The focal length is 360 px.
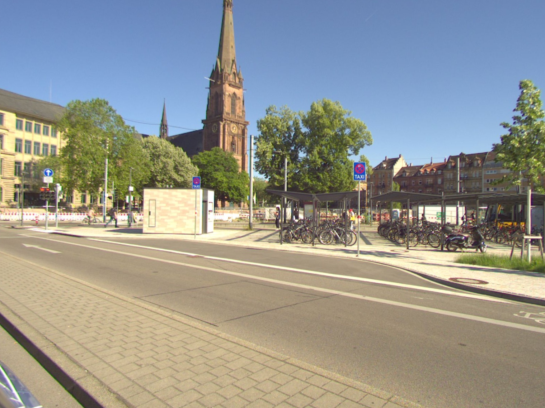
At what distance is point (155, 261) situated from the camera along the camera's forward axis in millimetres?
10926

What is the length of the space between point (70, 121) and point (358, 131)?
2064 inches

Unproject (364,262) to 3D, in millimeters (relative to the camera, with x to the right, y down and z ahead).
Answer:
(2806, 1731, 10767)

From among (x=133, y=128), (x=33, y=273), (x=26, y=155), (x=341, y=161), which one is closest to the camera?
(x=33, y=273)

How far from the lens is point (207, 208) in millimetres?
23713

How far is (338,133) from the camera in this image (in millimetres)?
61100

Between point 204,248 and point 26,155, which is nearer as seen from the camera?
point 204,248

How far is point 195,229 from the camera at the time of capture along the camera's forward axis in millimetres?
22314

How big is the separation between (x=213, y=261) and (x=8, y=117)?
7634 cm

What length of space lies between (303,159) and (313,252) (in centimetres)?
5122

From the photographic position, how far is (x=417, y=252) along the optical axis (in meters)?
15.1

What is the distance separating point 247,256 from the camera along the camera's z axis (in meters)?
12.6

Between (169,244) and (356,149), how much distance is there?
50.0m

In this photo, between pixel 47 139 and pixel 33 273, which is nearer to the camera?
pixel 33 273

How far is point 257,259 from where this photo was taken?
1194 cm

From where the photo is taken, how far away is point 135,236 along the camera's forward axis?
858 inches

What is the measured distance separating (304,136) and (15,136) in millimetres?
55035

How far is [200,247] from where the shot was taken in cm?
1556

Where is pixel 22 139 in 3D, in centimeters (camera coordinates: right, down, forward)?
(-4860, -1220, 7196)

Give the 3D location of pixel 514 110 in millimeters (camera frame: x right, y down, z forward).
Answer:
(7874, -2944, 11241)

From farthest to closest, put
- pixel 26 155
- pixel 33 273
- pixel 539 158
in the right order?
pixel 26 155
pixel 539 158
pixel 33 273

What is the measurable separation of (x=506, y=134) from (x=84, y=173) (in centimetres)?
6396
